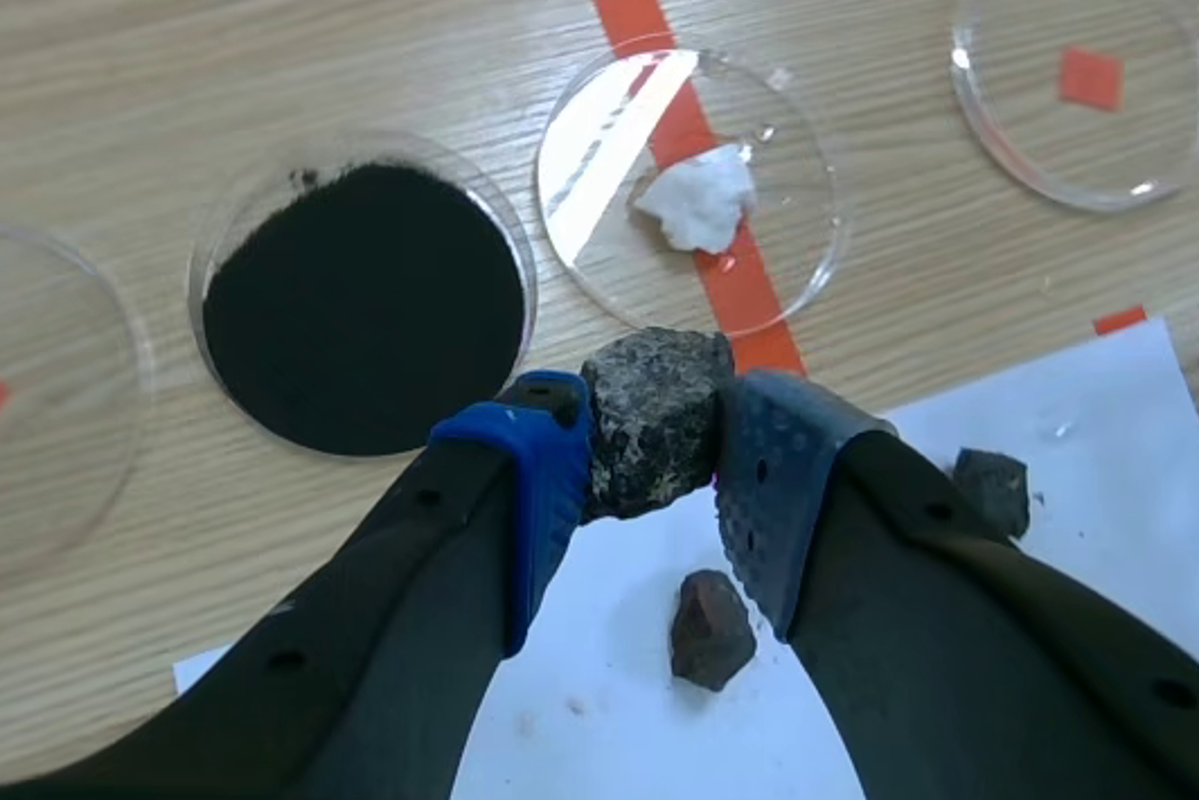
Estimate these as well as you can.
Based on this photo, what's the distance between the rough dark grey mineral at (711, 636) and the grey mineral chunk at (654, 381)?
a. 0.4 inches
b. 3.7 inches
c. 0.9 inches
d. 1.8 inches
b.
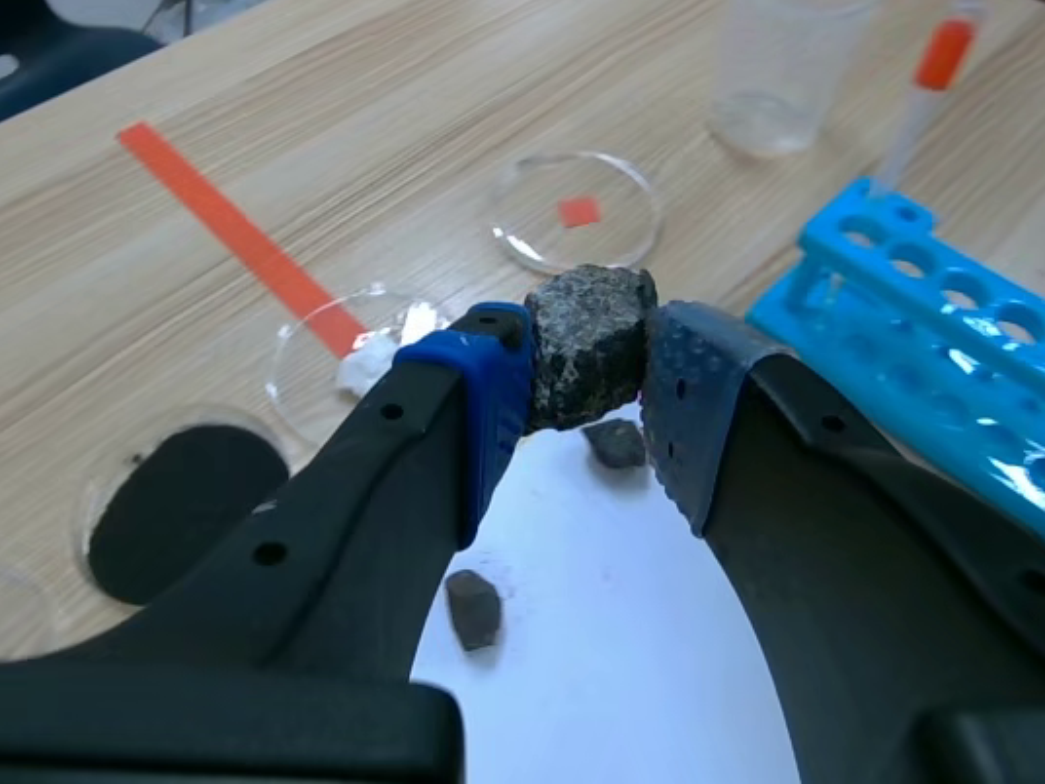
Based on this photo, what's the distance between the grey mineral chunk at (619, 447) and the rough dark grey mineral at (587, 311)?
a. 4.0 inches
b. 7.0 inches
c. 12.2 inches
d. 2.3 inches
b.
